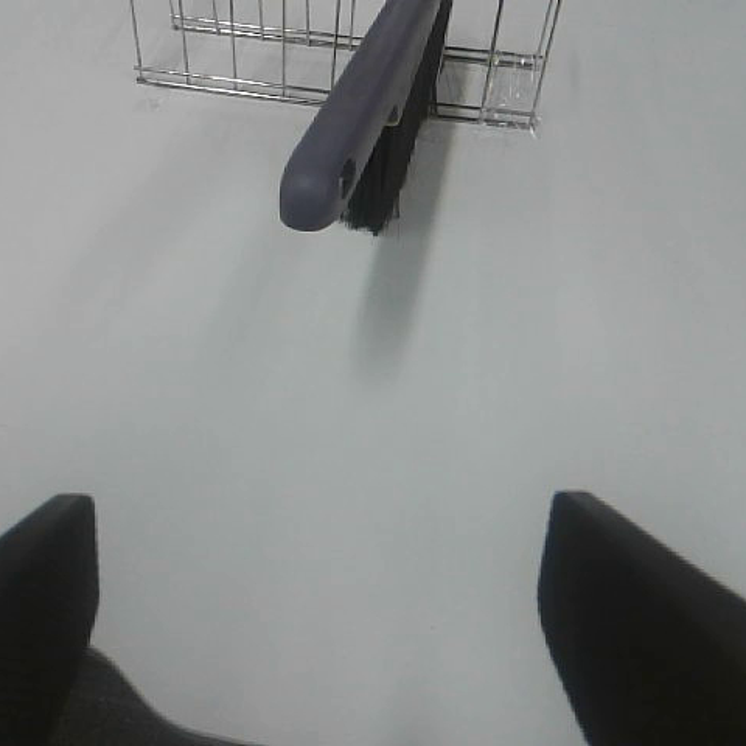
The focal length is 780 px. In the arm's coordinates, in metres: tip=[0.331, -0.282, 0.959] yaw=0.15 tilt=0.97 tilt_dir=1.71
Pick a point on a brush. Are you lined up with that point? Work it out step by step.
Brush: pixel (366, 101)
Spot straight below the gripper: below the picture
Error right in the picture: about 0.028 m
Error up in the picture: about 0.258 m
Picture right, in the arm's axes = (cos(yaw), sin(yaw)) = (cos(0.15), sin(0.15)) = (0.989, 0.149)
Picture up, in the arm's axes = (-sin(yaw), cos(yaw)) = (-0.149, 0.989)
Move = error right * picture right + error up * picture up = 0.028 * (0.989, 0.149) + 0.258 * (-0.149, 0.989) = (-0.011, 0.259) m
Goal = tip + move = (0.331, -0.282) + (-0.011, 0.259) = (0.320, -0.023) m
Distance to move = sqrt((-0.011)^2 + 0.259^2) = 0.259 m
Lined up (within 0.02 m)? 0.259 >= 0.02, so no
